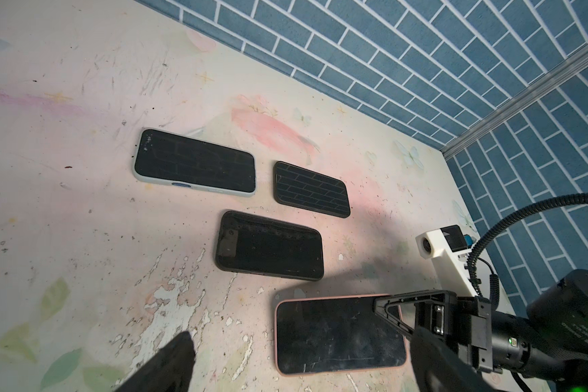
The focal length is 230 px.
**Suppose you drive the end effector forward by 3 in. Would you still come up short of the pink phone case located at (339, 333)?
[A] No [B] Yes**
[B]

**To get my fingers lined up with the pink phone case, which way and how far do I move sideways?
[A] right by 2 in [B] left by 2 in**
[A]

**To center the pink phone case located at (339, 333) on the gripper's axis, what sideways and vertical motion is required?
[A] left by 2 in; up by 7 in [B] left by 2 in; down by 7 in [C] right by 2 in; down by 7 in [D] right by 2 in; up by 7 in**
[C]

